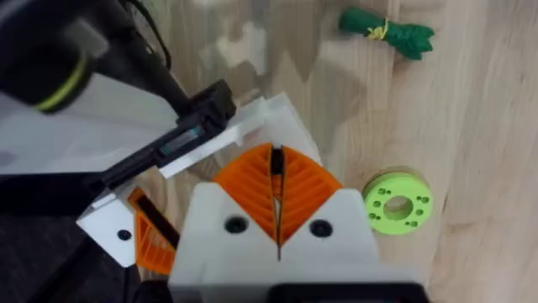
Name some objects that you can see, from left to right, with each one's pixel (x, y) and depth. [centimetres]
- green bundled cloth: [412, 39]; 31.9 cm
- lime green plastic ring: [415, 194]; 39.2 cm

